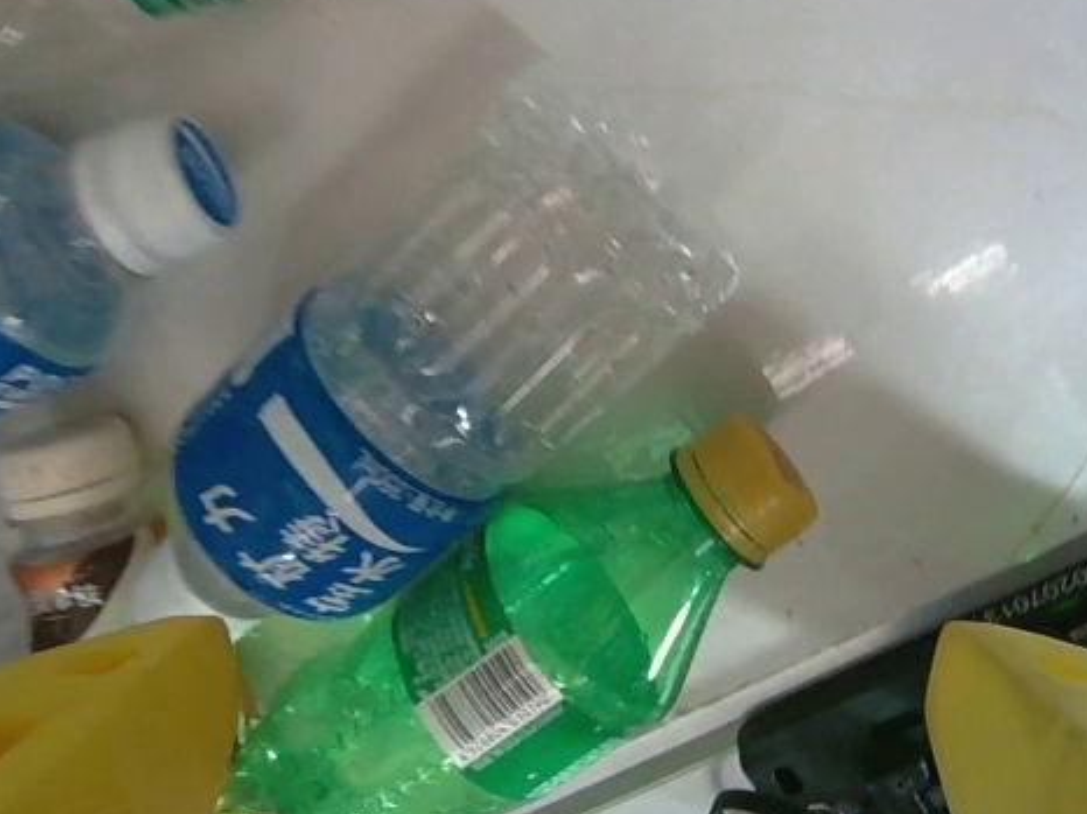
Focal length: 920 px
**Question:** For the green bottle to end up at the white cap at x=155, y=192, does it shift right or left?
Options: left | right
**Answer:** left

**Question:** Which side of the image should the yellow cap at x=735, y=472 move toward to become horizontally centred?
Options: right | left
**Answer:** left

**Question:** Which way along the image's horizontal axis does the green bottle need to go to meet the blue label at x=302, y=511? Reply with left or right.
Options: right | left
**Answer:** left

